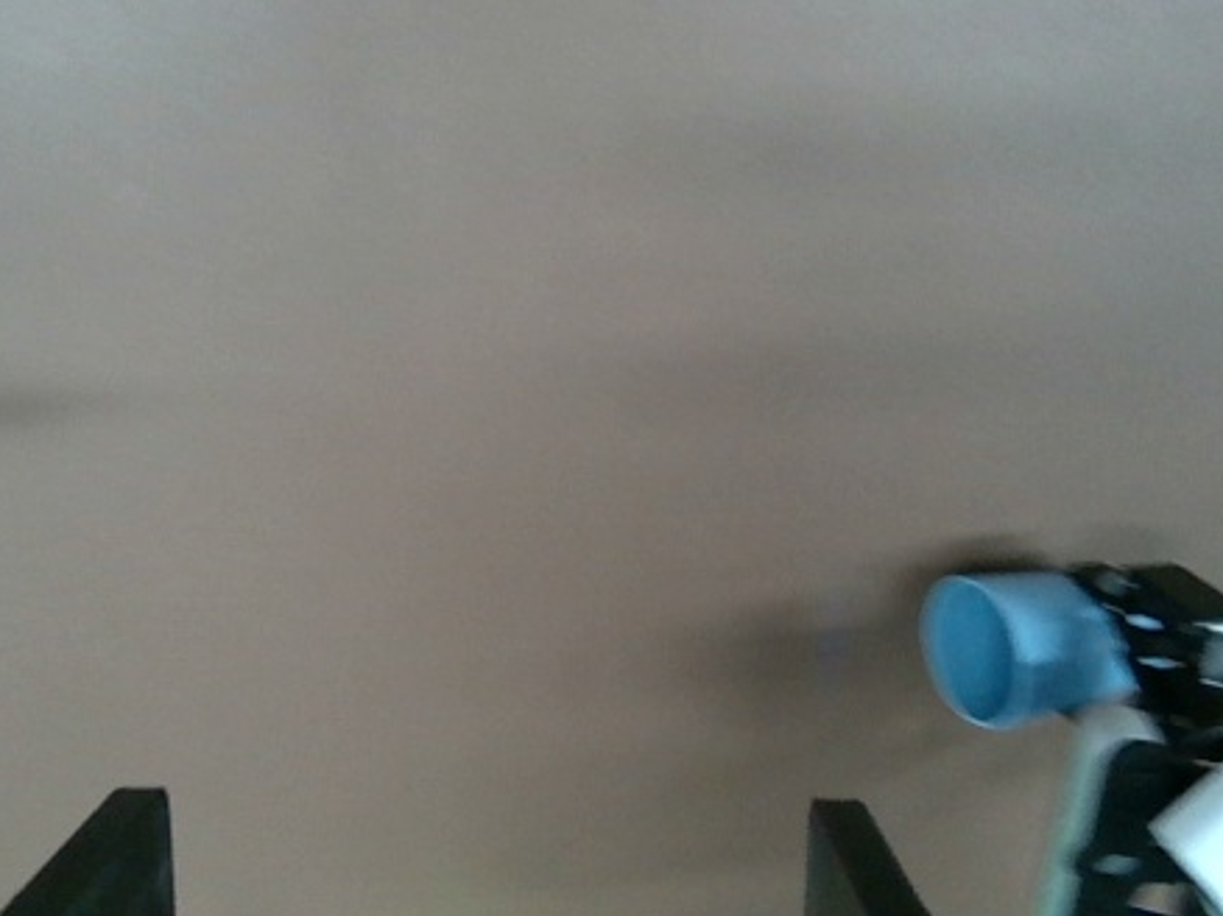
> If I'm looking through this camera, how far away is the light-blue cup? Answer in a sentence.
From the lens, the light-blue cup is about 50.6 cm away.
> What's the grasp width for the light-blue cup? Answer in a sentence.
In reality, the light-blue cup is 8.8 cm wide.
